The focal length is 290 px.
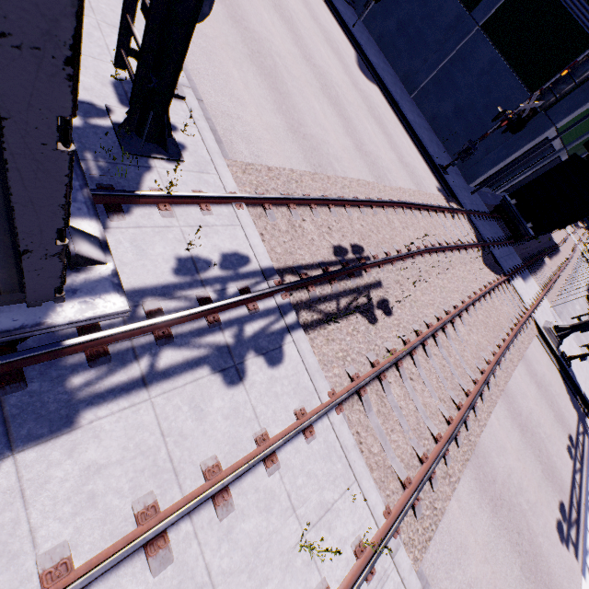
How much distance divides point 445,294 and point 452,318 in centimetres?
109

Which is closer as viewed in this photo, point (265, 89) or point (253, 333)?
point (253, 333)

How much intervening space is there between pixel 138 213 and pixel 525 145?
22.2 metres

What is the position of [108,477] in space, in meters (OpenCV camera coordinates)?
(-1.97, 1.93, 3.12)

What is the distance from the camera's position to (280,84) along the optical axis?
33.9ft

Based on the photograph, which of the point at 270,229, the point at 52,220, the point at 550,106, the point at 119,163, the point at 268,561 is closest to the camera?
the point at 52,220

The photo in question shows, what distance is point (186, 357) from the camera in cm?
413

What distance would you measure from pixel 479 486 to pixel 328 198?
26.7 feet

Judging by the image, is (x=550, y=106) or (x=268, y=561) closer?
(x=268, y=561)

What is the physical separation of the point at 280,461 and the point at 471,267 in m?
13.1

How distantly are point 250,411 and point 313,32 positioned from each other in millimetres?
18965

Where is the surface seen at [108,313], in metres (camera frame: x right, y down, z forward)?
(-1.54, 0.16, 2.44)

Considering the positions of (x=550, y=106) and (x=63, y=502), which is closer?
(x=63, y=502)

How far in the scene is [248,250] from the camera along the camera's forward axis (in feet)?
18.6

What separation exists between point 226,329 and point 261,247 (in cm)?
199

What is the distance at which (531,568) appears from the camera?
6.95 metres

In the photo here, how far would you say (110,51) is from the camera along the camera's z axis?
585 cm

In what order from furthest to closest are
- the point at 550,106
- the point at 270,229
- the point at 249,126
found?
1. the point at 550,106
2. the point at 249,126
3. the point at 270,229

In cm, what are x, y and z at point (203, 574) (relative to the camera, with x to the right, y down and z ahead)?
(-99, 307, 323)

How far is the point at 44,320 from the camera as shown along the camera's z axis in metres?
2.17

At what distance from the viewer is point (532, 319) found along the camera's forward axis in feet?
49.9

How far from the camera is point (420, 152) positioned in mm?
17500

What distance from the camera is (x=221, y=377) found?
169 inches
